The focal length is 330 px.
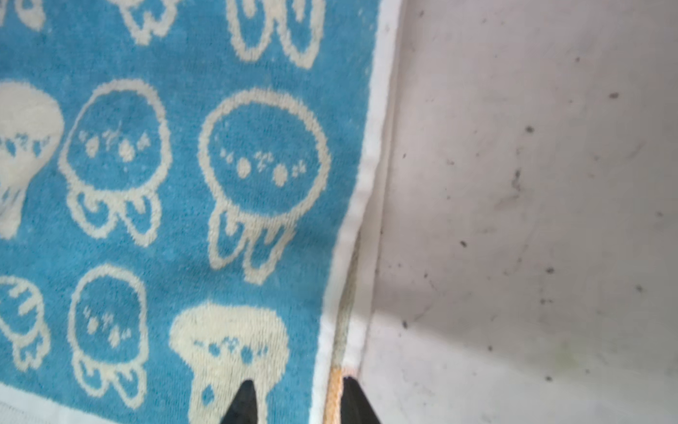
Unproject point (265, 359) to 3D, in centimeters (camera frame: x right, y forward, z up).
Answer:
(-3.1, 13.4, -5.8)

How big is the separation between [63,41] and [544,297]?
0.652 ft

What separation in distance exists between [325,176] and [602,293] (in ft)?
0.316

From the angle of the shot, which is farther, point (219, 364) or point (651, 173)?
point (219, 364)

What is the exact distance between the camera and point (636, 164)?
0.110m

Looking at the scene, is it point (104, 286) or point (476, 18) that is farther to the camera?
point (104, 286)

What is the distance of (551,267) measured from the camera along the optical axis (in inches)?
4.63

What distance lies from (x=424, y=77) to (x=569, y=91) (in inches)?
1.68

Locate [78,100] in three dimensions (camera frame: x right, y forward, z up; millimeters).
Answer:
(-107, 121, 43)

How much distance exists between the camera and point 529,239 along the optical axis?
117 mm

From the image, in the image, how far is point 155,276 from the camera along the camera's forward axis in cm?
12.9

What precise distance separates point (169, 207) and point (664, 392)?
180 mm

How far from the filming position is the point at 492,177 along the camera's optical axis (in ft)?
0.379

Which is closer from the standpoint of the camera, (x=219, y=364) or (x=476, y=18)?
(x=476, y=18)

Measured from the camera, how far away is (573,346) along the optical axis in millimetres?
120

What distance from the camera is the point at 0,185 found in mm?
134

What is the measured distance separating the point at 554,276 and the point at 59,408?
0.238 metres

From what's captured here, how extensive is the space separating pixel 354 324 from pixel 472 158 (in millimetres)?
71

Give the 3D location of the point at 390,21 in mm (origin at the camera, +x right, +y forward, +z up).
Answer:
(16, 107, 57)

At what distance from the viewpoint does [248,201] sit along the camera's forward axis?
0.392 ft

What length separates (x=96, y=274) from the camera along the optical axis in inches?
5.20
